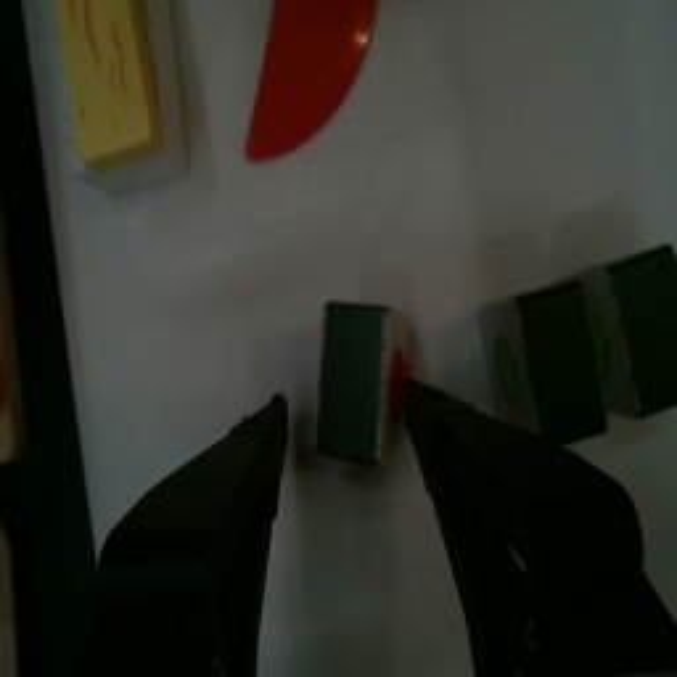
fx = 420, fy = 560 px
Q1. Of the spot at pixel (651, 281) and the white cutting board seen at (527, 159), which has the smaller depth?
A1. The spot at pixel (651, 281) sits closer.

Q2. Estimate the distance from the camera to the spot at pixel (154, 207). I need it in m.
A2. About 0.167 m.

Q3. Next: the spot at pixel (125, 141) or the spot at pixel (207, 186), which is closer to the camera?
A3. I'd say the spot at pixel (125, 141).

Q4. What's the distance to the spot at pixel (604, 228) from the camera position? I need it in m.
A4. 0.159 m, roughly.

